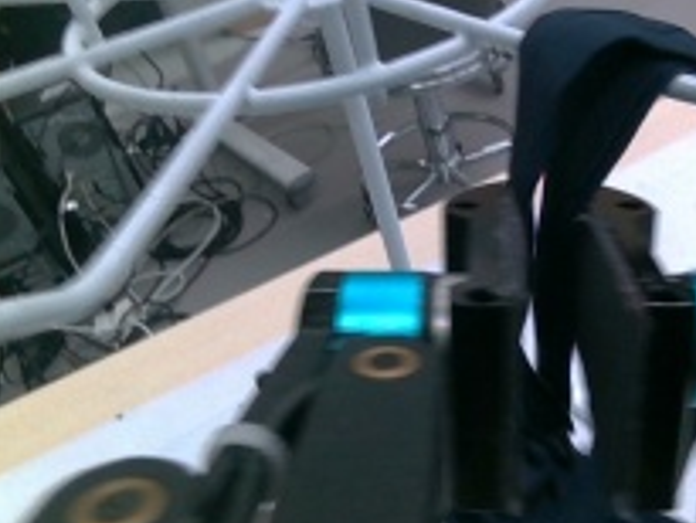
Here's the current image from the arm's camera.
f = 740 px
further back: the surface at (324, 215) or the surface at (123, 419) = the surface at (324, 215)
proximity winner the surface at (198, 300) vs the surface at (673, 185) = the surface at (673, 185)
the surface at (541, 137) depth from viewpoint = 9.8cm
spatial distance the surface at (198, 300) to the surface at (673, 185) = 125.4cm
viewer distance to the surface at (402, 293) = 8.5cm
the surface at (677, 358) depth (from camera) = 7.5cm
